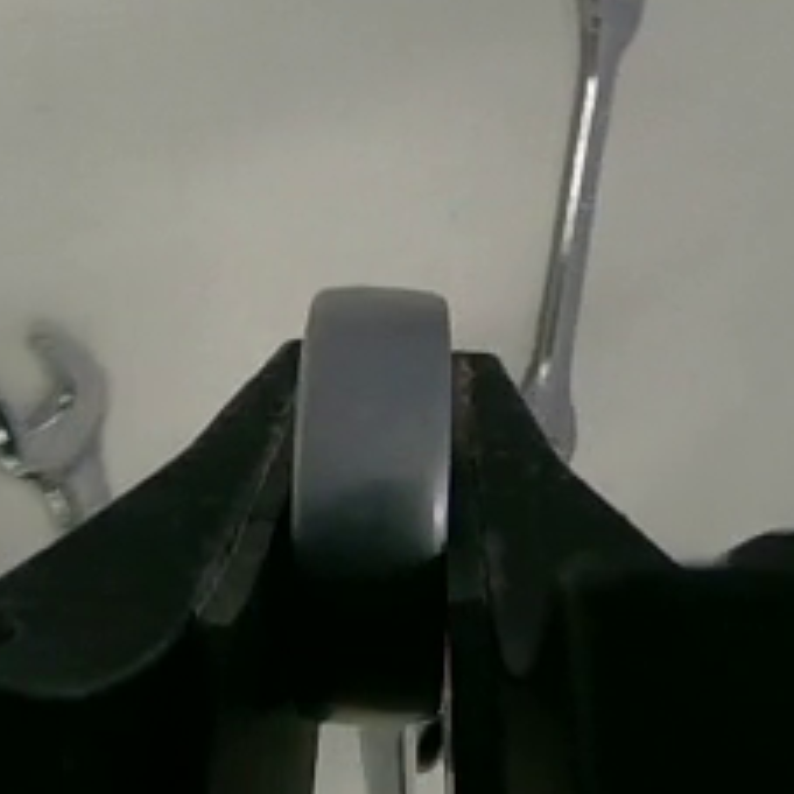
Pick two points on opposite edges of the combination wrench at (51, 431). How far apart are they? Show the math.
Actual span ≈ 2.7 cm
Edges: (8, 471), (104, 385)
Apparent span = √((104 − 8)² + (471 − 385)²) = 129 px
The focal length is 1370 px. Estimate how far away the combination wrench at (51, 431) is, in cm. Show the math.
Depth = focal length × actual span ÷ apparent span = 1370 × 2.7 ÷ 129 = 28.7 cm
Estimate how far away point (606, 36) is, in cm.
44.2
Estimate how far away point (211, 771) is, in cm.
7.7
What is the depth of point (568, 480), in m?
0.103
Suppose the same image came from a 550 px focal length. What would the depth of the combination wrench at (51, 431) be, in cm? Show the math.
Depth = focal length × actual span ÷ apparent span = 550 × 2.7 ÷ 129 = 11.5 cm
